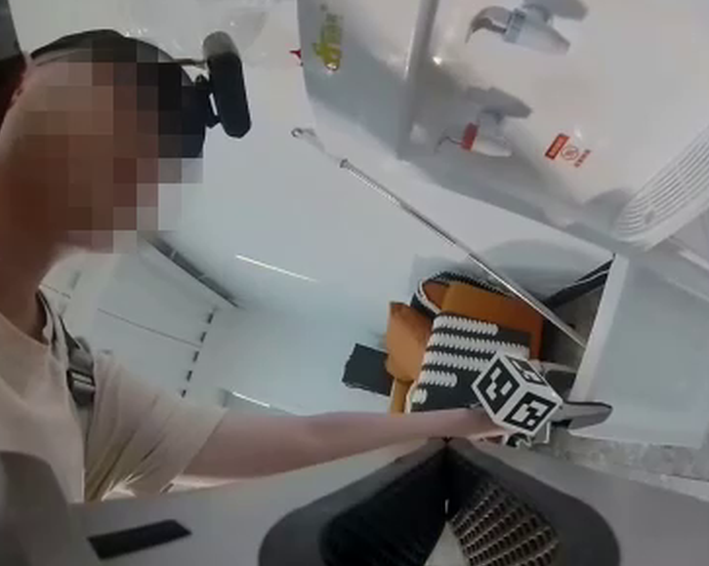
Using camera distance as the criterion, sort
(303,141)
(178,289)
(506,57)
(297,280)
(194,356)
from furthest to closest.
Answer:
(194,356) > (178,289) > (297,280) > (303,141) > (506,57)

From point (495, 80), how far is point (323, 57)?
0.159 meters

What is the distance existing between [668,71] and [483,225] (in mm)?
703

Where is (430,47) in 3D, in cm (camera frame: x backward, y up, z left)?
(-21.6, 20.8, -5.3)

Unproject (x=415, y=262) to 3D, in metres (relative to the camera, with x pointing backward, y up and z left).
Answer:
(-1.223, 0.088, -0.250)

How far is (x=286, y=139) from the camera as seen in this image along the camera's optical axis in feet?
2.659

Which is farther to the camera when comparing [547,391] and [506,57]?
[547,391]

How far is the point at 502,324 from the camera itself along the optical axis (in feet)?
3.051

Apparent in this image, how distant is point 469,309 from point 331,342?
2525 millimetres

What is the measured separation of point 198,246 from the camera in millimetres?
2182

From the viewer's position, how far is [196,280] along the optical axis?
9.769ft

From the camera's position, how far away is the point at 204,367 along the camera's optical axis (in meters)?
3.607

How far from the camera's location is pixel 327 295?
7.120 feet

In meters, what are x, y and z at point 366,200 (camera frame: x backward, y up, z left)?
(-0.936, 0.263, -0.031)

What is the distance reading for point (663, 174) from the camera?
191 millimetres

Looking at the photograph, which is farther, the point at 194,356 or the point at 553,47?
the point at 194,356

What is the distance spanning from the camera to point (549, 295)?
1030mm

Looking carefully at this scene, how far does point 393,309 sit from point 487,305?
15.58 inches

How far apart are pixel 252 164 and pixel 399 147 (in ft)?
2.709

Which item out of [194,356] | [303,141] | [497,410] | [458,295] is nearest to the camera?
[497,410]

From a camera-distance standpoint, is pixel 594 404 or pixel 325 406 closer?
pixel 594 404

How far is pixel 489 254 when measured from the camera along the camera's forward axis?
37.08 inches

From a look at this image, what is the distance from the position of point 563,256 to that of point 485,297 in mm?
321
